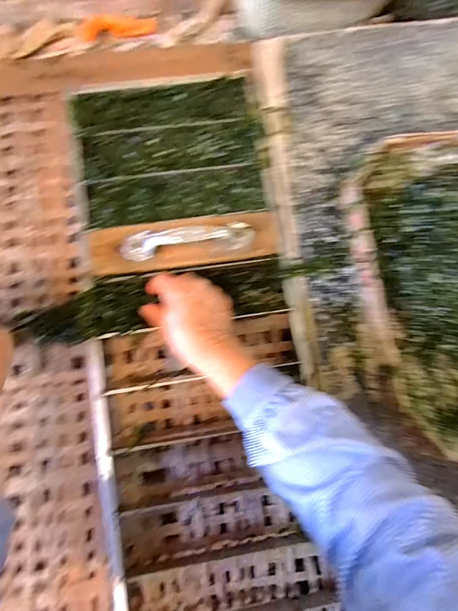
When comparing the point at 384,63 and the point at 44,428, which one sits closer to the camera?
the point at 44,428

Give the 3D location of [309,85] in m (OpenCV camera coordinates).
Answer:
(0.102, -0.278, 0.401)

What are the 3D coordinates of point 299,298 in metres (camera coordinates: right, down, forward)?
(0.082, -0.008, 0.373)

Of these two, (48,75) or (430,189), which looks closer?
(430,189)

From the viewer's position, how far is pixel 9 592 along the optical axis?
33.5 centimetres

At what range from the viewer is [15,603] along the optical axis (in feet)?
1.096

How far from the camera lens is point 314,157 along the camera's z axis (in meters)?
0.392

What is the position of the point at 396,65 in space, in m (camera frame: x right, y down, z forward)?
(0.220, -0.315, 0.417)

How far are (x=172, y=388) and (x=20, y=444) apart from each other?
177 mm

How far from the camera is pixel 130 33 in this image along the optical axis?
0.508 metres

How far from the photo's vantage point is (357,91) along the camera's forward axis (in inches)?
16.01

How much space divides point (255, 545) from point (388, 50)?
637 mm

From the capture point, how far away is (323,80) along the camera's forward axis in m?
0.404

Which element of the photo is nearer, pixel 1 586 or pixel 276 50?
pixel 1 586

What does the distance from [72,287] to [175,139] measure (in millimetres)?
227

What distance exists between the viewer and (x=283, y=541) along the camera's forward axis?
1.182ft

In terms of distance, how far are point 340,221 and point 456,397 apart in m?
0.236

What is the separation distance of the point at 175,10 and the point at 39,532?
30.10 inches

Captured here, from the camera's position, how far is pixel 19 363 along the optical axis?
1.220 feet

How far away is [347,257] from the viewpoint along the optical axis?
37.2 centimetres

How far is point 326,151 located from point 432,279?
0.649ft
